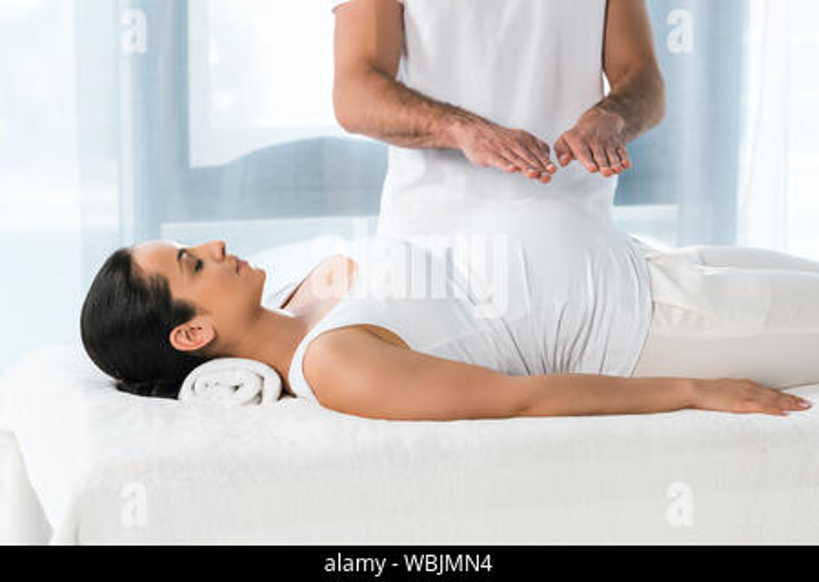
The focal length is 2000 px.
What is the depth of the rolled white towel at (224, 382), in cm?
287.9
